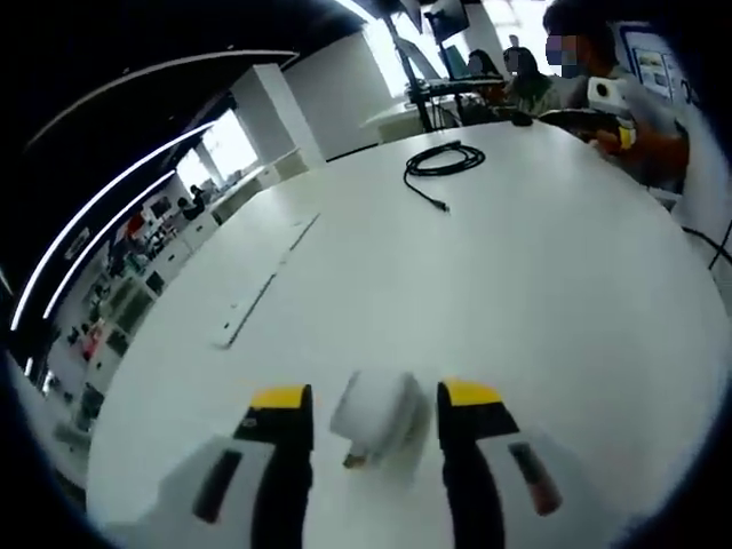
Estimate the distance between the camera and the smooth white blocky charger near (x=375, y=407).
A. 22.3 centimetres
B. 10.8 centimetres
B
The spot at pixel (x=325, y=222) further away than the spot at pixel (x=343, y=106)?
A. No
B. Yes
A
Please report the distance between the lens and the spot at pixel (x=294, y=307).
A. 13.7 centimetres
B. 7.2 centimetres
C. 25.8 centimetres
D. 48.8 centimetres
C
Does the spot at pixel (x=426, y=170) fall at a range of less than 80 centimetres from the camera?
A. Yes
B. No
A
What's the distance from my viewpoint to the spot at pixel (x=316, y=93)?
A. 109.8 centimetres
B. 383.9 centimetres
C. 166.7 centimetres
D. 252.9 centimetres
B
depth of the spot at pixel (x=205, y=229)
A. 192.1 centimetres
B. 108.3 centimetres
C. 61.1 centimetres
A
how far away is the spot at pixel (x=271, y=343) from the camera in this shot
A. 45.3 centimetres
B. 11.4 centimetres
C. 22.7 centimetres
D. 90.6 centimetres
C
